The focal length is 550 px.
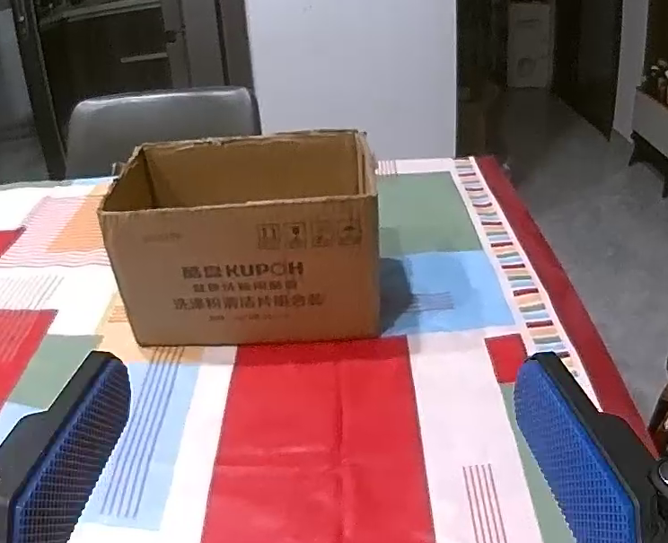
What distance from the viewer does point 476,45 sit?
3505 mm

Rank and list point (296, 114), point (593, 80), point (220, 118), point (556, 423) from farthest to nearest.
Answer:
1. point (593, 80)
2. point (296, 114)
3. point (220, 118)
4. point (556, 423)

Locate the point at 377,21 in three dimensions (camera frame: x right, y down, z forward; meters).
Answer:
(0.125, -0.691, 1.431)

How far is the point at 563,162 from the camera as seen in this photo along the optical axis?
249.7cm

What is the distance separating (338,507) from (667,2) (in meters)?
2.621

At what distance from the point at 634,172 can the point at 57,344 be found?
2578 millimetres

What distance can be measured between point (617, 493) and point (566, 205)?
2279 millimetres

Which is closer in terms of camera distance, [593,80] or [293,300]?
[293,300]

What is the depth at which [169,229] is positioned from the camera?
0.437m

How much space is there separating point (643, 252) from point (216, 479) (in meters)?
1.889

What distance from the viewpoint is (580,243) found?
75.37 inches

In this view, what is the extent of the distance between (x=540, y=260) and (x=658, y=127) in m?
2.004

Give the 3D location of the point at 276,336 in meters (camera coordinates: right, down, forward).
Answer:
(-0.053, 0.060, 0.508)

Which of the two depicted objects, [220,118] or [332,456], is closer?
[332,456]

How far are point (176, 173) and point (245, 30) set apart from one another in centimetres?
105.6

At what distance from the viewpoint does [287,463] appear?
0.404 metres

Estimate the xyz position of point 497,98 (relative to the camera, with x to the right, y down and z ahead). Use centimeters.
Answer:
(105.6, -108.5, 331.0)

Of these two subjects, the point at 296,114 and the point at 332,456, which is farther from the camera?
the point at 296,114

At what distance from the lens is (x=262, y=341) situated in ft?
1.684

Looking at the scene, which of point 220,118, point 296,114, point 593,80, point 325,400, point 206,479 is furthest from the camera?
point 593,80

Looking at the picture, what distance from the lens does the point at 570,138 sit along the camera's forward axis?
8.984 ft

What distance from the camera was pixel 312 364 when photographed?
494 millimetres

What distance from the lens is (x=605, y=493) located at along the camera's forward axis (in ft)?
0.273
